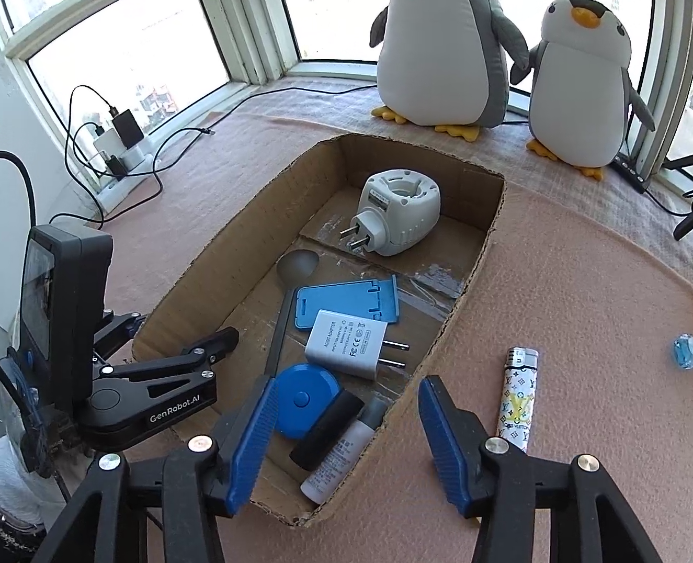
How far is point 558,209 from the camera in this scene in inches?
10.49

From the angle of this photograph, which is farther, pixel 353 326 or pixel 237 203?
pixel 237 203

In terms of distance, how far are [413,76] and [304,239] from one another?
247 millimetres

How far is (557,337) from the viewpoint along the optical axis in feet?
0.655

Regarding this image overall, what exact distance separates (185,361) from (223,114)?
0.532m

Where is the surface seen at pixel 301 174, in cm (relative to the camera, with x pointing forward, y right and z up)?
(27.3, -3.9, 9.4)

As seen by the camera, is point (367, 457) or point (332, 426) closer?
point (367, 457)

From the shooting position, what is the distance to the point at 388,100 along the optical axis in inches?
15.09

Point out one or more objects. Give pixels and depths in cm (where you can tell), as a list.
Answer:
- blue round tape measure (304, 401): 18.8 cm
- small blue bottle (689, 351)
- patterned lighter (517, 401): 17.3 cm
- blue phone stand (347, 302): 23.9 cm
- open cardboard box (477, 259)
- black cap (328, 429): 16.4 cm

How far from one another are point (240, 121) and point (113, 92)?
0.870 feet

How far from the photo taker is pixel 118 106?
16.52 inches

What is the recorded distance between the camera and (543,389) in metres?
0.182

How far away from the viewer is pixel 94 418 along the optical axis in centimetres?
10.7

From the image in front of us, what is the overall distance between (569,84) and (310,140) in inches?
12.88

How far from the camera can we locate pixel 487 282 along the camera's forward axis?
0.236 meters

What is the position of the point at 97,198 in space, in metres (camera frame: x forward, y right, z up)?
(0.411, -0.417, 0.147)

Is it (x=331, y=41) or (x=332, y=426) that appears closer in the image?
(x=332, y=426)

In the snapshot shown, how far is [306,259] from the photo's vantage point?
10.65 inches
